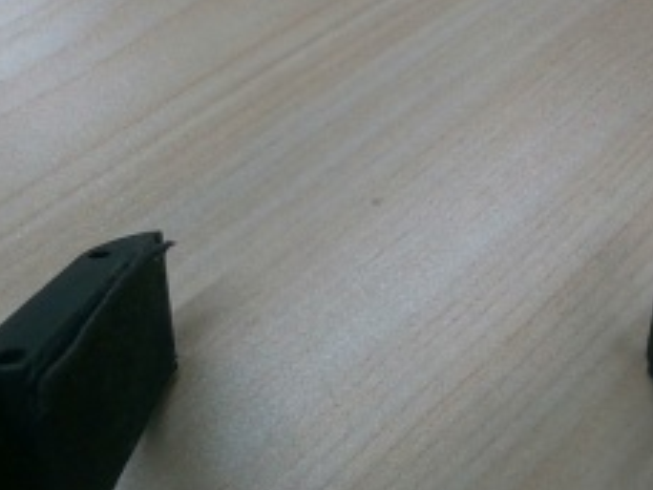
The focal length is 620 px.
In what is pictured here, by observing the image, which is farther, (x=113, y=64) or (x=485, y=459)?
(x=113, y=64)

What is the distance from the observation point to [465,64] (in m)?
0.132

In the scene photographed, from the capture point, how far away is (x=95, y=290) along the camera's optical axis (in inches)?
2.73

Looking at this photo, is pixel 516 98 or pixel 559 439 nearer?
pixel 559 439

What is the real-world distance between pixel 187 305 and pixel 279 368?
0.020 m

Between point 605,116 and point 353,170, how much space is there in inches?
2.12

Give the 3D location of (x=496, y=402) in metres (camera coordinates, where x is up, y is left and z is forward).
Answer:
(-0.025, -0.028, 0.099)

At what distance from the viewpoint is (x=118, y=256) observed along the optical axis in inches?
3.04

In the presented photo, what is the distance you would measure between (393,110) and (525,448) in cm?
6.9

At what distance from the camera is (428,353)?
104 mm

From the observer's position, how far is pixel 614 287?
10.7 cm

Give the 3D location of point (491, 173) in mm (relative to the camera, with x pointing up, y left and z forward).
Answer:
(14, -32, 119)

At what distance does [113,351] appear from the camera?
0.233 feet

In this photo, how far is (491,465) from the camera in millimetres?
95

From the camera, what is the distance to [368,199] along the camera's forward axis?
11.8 centimetres

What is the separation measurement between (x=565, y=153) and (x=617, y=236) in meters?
0.020

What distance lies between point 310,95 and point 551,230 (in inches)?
2.20

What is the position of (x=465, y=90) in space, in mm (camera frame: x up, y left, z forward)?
(33, -30, 129)

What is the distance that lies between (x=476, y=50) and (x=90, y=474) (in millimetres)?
111

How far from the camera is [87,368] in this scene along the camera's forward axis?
0.215 feet

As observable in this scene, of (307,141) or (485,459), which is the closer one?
(485,459)
